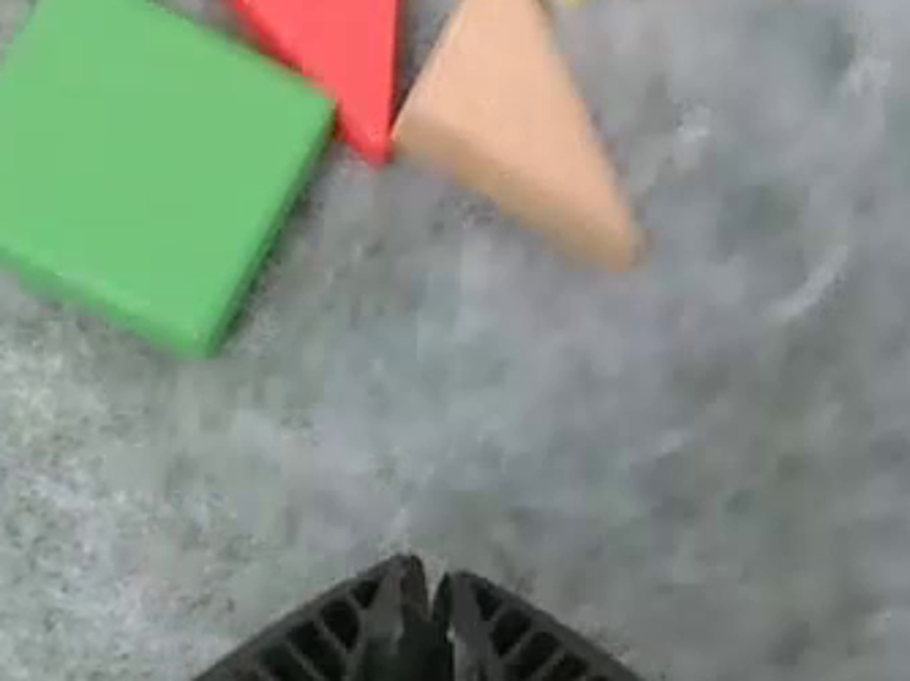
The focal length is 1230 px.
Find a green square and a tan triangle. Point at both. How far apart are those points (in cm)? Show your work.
Green square: at (132, 156), depth: about 14.1 cm
Tan triangle: at (494, 115), depth: about 15.8 cm
Offset in the image plane: about 4.2 cm
Depth offset = 15.8 - 14.1 = 1.7 cm
Straight-line distance = sqrt(offset in the image plane^2 + depth offset^2) = sqrt(4.2^2 + 1.7^2) = 4.5 cm
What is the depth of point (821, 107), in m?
0.176
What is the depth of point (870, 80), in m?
0.179
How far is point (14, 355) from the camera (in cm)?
14.6
